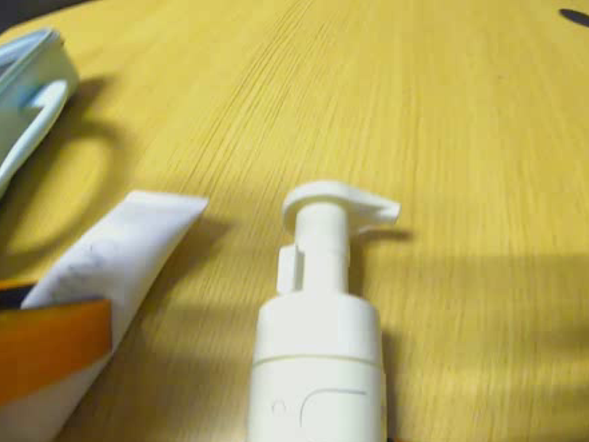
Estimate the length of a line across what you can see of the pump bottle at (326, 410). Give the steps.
Physical size ≈ 4.2 cm
Edges: (248, 407), (383, 413)
Apparent size = √((383 - 248)² + (413 - 407)²) = 135 px
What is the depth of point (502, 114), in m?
0.26
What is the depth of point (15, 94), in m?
0.22
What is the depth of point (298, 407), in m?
0.12
